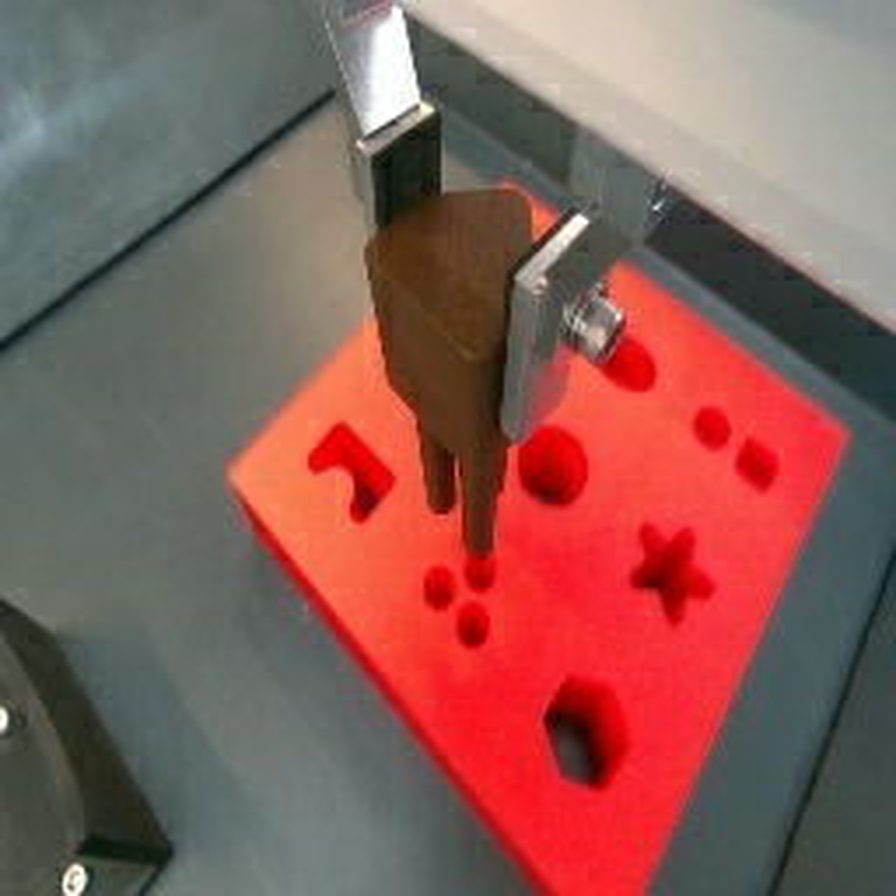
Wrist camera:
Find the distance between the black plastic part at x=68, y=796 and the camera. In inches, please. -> 8.1
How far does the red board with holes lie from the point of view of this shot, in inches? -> 9.6
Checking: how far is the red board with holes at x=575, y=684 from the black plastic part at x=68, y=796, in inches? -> 8.1
